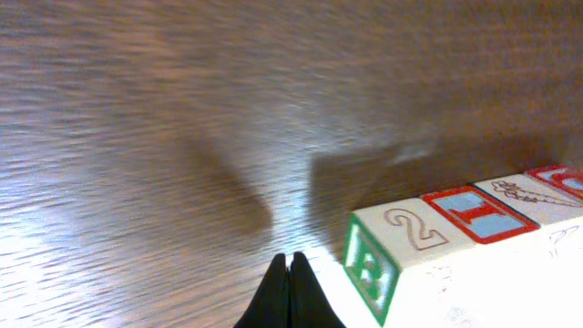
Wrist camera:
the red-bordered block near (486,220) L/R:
Right
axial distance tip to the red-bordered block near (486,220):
0.6 in
